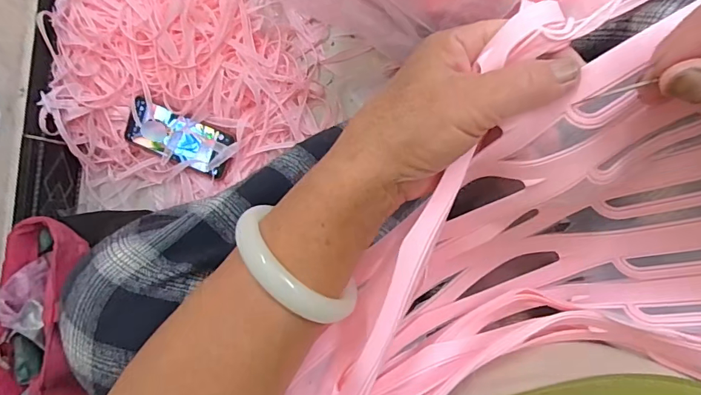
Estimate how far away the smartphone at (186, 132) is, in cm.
68.6
